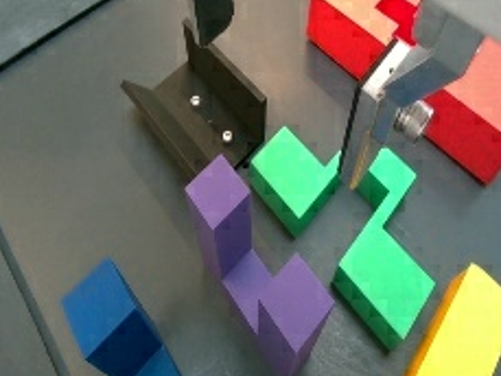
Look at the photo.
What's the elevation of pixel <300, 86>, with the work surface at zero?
approx. 0 mm
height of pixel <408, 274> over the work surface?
approx. 30 mm
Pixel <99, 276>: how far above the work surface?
approx. 101 mm
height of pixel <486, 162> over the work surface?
approx. 24 mm
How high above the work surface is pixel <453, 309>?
approx. 37 mm
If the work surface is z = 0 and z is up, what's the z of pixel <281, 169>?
approx. 30 mm
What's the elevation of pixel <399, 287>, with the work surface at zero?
approx. 30 mm
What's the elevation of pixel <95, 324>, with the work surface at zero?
approx. 101 mm
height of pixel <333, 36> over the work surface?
approx. 27 mm
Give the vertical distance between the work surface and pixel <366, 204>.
approx. 0 mm
